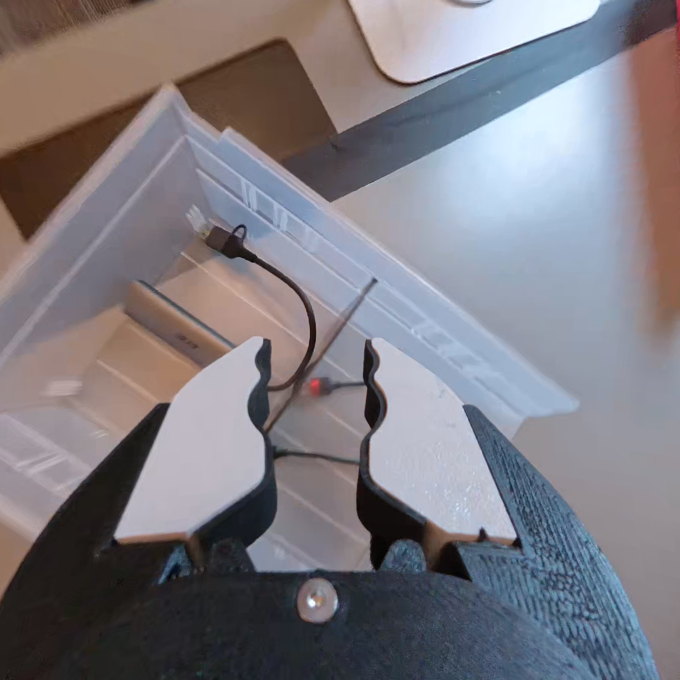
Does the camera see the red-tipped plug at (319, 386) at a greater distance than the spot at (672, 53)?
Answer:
No
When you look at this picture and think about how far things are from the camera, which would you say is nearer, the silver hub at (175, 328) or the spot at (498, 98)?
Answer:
The silver hub at (175, 328)
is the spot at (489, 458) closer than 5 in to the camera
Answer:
Yes
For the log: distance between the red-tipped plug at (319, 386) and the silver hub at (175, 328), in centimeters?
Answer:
About 11.5 cm
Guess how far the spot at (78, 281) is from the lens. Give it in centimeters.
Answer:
About 19.0 cm
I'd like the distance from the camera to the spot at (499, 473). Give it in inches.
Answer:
About 2.9 in
